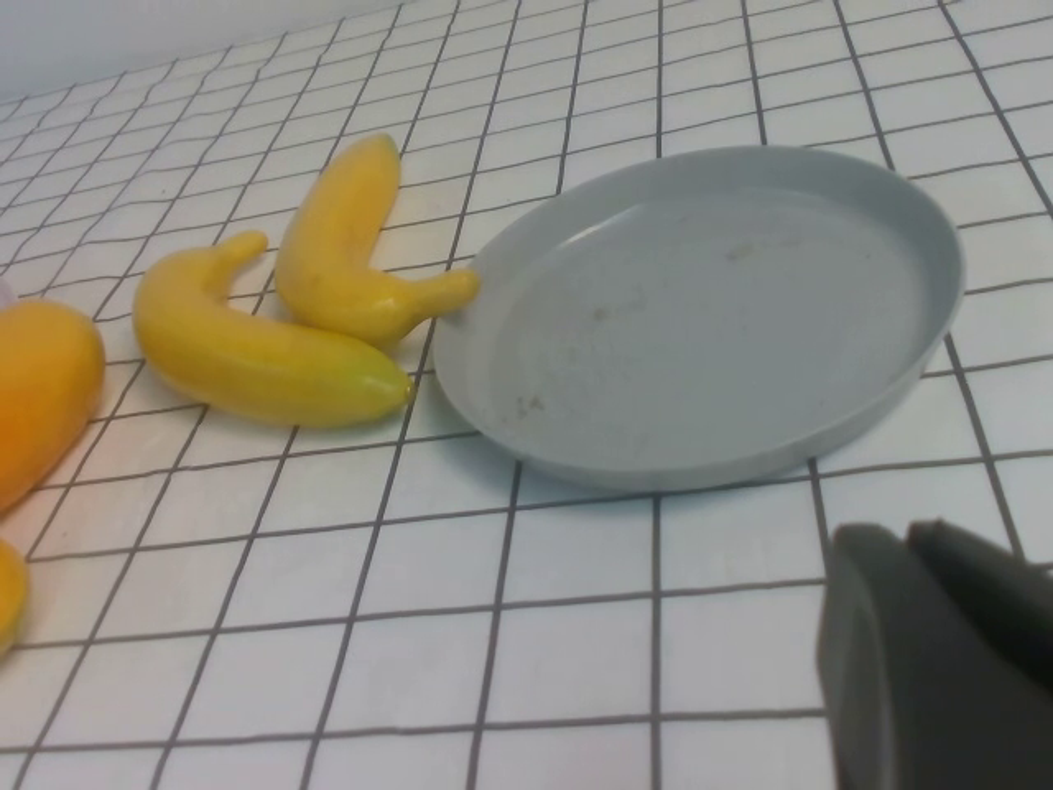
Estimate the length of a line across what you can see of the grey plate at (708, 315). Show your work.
Real span ≈ 18.6 cm
Opposite edges: (435, 368), (962, 272)
Span in the image = √((962 - 435)² + (368 - 272)²) = 536 px
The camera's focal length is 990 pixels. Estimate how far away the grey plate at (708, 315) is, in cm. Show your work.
Distance = focal length × real span / span in the image = 990 × 18.6 / 536 = 34.4 cm
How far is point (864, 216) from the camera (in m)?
0.38
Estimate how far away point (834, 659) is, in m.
0.11
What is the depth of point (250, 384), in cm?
38.8
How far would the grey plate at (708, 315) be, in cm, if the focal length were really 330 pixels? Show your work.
Distance = focal length × real span / span in the image = 330 × 18.6 / 536 = 11.5 cm
